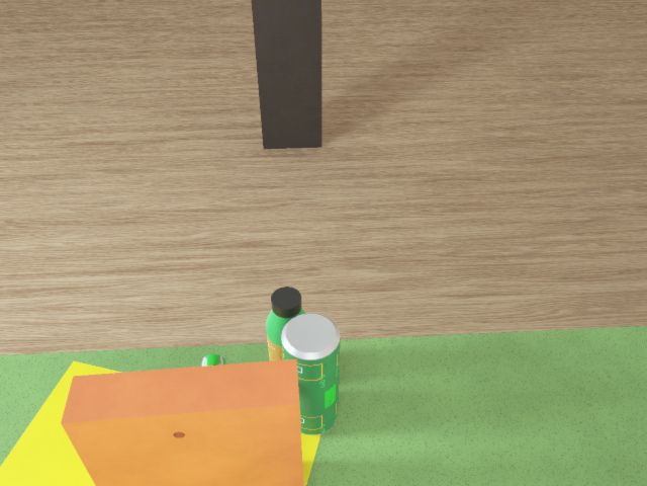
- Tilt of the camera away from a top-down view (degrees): 48
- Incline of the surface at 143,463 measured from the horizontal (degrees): 90
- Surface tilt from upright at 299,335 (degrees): 90
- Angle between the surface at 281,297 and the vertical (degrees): 90
